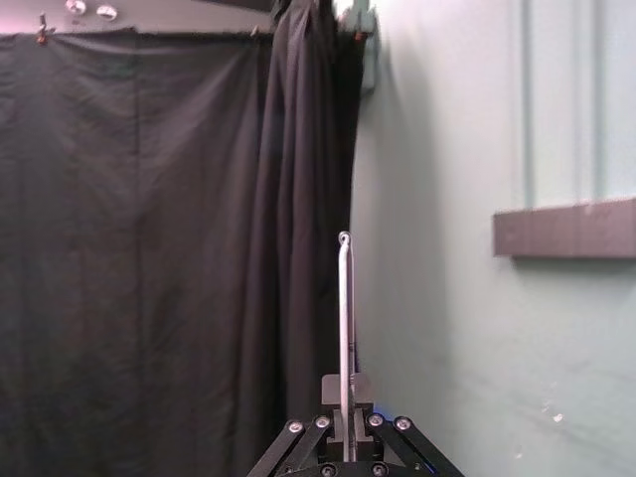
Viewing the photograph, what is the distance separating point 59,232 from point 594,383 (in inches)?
55.27

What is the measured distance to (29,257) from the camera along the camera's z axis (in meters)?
1.195

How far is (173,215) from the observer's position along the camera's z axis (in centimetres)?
121.1

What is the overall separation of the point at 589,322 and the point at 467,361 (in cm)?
31.9

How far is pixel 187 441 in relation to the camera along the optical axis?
46.21 inches

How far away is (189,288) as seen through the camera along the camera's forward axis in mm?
1206

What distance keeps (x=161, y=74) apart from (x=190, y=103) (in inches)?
5.29

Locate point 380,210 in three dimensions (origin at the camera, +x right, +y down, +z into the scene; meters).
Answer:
(0.190, -0.113, 1.280)

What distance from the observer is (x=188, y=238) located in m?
1.213

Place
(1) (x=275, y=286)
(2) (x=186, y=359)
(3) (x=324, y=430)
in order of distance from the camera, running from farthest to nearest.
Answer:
(2) (x=186, y=359)
(1) (x=275, y=286)
(3) (x=324, y=430)

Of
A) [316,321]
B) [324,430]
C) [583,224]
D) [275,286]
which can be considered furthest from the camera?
[275,286]

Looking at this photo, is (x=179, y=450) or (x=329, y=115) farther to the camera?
(x=179, y=450)

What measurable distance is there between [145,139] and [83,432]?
0.917 metres

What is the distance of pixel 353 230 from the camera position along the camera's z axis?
1.470 m

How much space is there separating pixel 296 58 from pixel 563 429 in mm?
1024

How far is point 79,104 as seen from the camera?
121.9 centimetres

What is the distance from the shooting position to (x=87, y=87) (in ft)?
4.010

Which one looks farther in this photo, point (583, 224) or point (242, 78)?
point (242, 78)

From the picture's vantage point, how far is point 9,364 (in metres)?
1.177

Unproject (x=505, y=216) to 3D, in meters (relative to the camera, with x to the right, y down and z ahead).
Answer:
(0.355, -0.056, 0.755)

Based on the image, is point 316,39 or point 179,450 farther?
point 179,450

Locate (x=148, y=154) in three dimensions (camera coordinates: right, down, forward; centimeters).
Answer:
(-54.0, -28.1, 121.3)

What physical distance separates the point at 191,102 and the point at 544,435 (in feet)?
4.144
